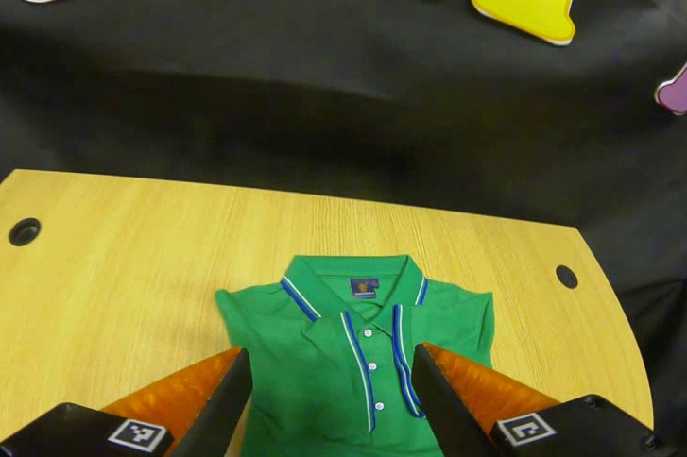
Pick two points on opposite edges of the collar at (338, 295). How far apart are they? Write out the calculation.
Real size ≈ 14.1 cm
Edges: (290, 295), (423, 295)
Size in pixels = 423 − 290 = 133 px
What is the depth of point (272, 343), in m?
0.26
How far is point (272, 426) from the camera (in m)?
0.20
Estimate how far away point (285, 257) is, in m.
0.33
